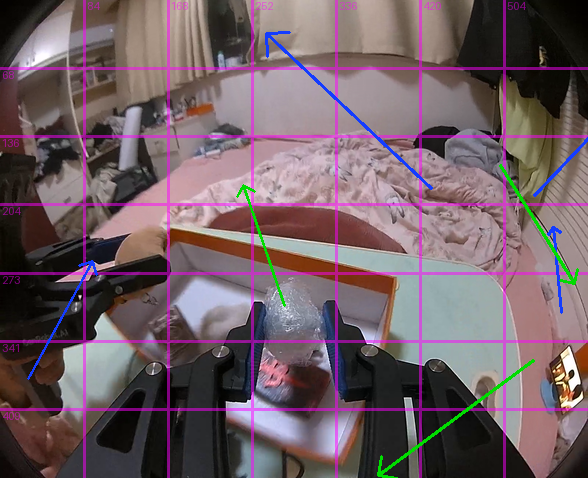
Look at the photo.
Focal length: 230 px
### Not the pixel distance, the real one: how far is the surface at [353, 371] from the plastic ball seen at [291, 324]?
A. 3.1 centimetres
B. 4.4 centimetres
B

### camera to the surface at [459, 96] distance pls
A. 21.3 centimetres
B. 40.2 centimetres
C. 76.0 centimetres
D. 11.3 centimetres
C

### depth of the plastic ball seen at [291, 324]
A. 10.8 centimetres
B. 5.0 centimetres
A

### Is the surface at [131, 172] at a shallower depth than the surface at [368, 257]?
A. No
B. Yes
A

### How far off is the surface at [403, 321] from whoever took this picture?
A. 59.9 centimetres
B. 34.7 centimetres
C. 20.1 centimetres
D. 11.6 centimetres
C

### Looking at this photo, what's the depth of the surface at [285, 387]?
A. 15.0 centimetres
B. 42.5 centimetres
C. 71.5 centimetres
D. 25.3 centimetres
A

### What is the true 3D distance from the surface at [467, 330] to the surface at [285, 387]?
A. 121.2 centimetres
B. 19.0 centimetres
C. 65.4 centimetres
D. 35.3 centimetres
B

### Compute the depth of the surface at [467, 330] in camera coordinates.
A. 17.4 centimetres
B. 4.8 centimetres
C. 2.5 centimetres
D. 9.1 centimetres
A

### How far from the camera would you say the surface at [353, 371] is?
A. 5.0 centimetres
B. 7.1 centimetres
B

